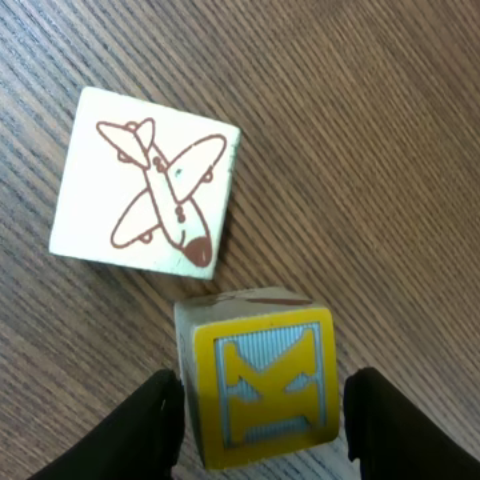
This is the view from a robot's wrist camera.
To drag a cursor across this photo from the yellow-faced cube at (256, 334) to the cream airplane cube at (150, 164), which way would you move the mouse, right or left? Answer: Left.
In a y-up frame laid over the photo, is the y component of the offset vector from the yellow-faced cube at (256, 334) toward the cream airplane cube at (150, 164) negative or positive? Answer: Positive.
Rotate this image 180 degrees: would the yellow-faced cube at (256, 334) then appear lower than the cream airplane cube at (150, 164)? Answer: No.
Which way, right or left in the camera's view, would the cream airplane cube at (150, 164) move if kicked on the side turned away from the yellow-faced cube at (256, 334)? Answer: Right.
